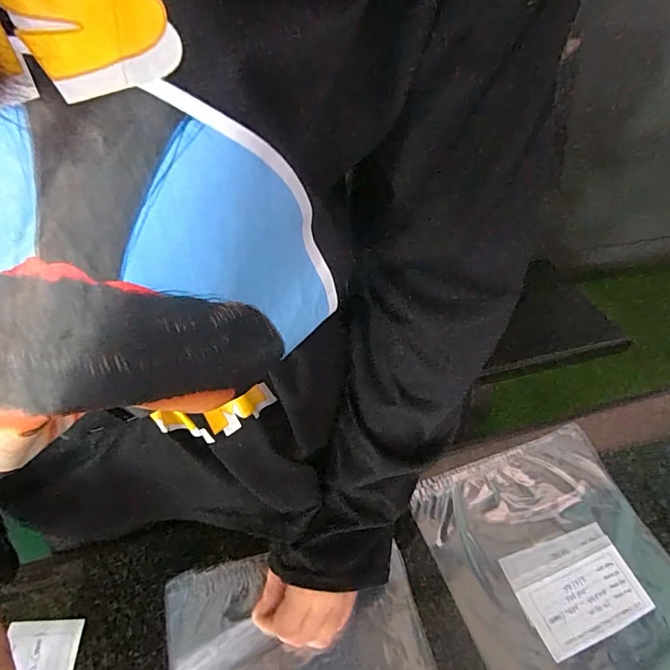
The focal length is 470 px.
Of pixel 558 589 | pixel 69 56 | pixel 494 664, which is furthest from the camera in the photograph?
pixel 558 589

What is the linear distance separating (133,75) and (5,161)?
4.3 cm

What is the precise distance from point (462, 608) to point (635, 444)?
0.262 meters

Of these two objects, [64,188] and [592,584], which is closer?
[64,188]

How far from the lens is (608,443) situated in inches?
18.45

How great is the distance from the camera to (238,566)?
1.233 ft

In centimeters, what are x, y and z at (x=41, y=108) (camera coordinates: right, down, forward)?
(-6.6, -4.9, 11.7)

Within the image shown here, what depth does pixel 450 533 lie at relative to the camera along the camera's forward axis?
1.337 feet

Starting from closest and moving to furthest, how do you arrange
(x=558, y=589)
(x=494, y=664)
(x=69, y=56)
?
(x=69, y=56)
(x=494, y=664)
(x=558, y=589)

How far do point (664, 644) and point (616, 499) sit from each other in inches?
4.94

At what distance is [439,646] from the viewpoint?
347 mm

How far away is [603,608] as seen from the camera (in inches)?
14.31

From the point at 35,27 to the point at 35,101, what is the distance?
0.54 inches

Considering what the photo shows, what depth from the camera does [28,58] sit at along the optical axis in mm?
114

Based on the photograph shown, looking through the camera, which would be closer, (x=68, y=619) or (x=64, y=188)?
(x=64, y=188)

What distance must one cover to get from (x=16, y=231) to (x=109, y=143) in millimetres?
37

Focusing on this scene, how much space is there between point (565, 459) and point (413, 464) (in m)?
0.216

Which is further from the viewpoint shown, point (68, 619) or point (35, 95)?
point (68, 619)

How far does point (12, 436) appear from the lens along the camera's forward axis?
0.456 ft

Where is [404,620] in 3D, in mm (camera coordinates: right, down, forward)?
(59, 241, 359)

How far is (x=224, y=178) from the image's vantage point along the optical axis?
0.119 m

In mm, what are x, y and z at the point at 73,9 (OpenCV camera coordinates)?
(-54, -65, 110)

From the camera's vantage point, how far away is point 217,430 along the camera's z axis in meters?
0.260
